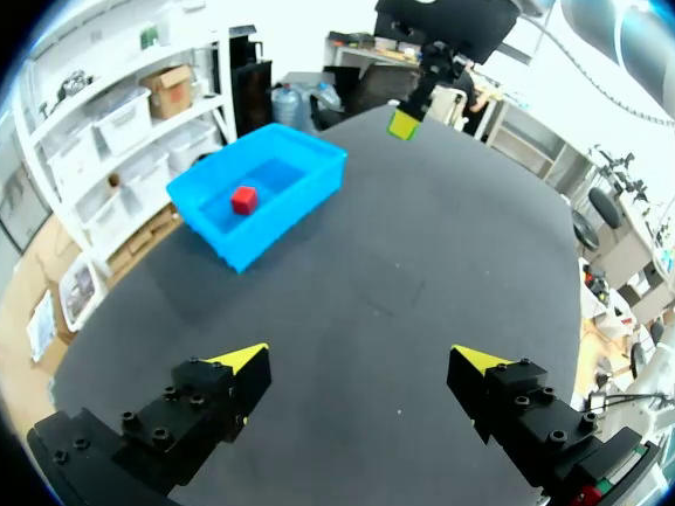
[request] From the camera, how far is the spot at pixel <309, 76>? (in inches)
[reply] Roughly 66.5 in.
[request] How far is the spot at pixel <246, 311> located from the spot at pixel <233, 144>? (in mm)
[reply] Just about 261 mm.
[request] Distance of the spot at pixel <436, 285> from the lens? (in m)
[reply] Estimated at 0.310 m.
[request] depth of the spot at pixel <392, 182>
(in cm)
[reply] The camera is 43.5 cm from the spot at pixel <392, 182>.
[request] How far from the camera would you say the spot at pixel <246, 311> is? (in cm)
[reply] That's 26.7 cm.
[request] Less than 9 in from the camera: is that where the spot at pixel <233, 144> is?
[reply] nope
